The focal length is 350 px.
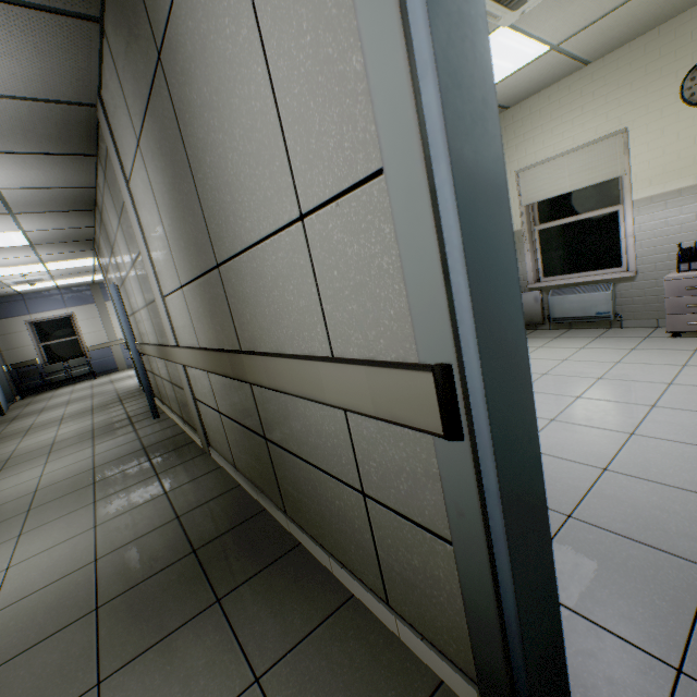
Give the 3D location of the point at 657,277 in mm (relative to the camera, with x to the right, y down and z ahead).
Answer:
(3810, -880, 4301)

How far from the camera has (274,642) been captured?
1.45m

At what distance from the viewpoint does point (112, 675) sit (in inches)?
57.5

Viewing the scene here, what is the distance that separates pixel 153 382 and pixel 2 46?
4.75 meters

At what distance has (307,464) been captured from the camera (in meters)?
1.65

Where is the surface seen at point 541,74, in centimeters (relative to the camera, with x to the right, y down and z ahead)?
(233, -331, 421)

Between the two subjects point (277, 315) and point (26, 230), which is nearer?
point (277, 315)

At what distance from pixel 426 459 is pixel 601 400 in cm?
267

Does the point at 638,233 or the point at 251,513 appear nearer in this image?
the point at 251,513

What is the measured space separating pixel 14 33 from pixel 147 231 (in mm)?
1304

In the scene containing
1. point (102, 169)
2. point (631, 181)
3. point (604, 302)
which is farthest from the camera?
point (604, 302)

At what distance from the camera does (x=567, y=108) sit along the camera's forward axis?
4523 millimetres

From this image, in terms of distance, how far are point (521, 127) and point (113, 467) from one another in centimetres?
681

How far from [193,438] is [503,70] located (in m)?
5.48

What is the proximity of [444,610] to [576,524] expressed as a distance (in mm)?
1012

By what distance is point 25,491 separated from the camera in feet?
11.9

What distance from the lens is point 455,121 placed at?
67 cm

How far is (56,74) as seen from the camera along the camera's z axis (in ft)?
8.38

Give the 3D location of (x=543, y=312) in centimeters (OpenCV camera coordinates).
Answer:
(307, -57, 547)

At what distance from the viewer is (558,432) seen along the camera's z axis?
2535 millimetres

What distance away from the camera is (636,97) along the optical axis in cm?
400

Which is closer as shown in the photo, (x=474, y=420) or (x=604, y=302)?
(x=474, y=420)

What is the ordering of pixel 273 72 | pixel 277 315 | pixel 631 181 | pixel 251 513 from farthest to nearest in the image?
pixel 631 181 → pixel 251 513 → pixel 277 315 → pixel 273 72
